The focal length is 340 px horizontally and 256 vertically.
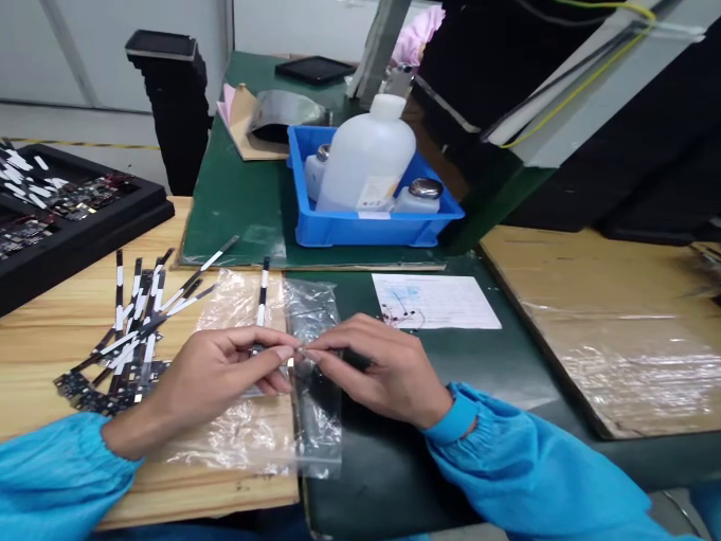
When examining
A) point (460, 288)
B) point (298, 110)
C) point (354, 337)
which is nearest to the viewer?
point (354, 337)

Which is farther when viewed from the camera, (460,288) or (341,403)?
(460,288)

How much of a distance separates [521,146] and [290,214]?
30.1cm

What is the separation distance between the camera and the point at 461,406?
11.64 inches

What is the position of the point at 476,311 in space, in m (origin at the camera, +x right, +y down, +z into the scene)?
(0.147, 0.068, 0.461)

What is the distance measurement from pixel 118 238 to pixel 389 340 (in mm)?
370

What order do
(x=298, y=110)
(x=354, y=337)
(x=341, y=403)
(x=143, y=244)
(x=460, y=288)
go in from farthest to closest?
(x=298, y=110), (x=460, y=288), (x=143, y=244), (x=341, y=403), (x=354, y=337)

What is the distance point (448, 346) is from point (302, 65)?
1.096 metres

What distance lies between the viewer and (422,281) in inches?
18.47

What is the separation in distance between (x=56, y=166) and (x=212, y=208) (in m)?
0.213

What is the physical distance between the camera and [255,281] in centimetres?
39.8

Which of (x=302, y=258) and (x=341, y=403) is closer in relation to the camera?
(x=341, y=403)

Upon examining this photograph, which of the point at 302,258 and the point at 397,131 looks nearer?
the point at 397,131

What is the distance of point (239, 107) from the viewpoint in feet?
2.090

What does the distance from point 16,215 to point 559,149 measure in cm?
57.2

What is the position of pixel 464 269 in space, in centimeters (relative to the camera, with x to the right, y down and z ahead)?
(14.9, -0.3, 51.2)

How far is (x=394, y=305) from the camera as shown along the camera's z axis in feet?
1.406

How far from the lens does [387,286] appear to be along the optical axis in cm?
44.9

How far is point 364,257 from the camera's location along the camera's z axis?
0.451 meters

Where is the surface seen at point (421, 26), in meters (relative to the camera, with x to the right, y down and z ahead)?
(0.219, -1.155, 1.168)

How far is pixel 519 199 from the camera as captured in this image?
41.5cm

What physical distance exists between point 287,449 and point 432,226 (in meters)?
0.358

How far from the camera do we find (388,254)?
0.464 meters
